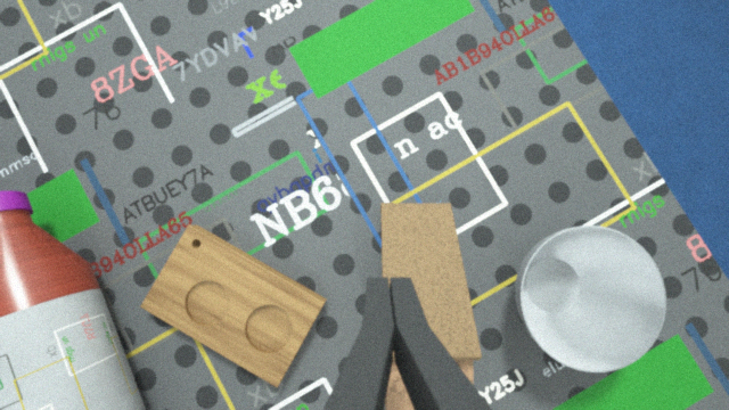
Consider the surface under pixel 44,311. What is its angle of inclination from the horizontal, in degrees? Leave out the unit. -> 50
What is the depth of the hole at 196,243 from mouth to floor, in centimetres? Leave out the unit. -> 0.7
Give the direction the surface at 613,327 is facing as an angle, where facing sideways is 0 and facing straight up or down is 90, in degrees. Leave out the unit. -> 29
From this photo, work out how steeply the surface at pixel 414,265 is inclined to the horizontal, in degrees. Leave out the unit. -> 36
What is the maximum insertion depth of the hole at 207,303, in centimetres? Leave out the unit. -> 0.3
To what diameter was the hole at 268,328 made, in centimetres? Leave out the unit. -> 3.4
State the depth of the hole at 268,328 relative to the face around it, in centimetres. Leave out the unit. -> 0.4
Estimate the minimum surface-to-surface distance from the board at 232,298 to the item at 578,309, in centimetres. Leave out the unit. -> 12.9
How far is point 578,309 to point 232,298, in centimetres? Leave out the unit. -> 25.2
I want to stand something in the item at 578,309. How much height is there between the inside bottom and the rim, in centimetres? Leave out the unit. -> 4.4
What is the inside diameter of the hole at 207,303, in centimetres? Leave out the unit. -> 3.2
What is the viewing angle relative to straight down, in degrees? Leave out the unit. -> 4
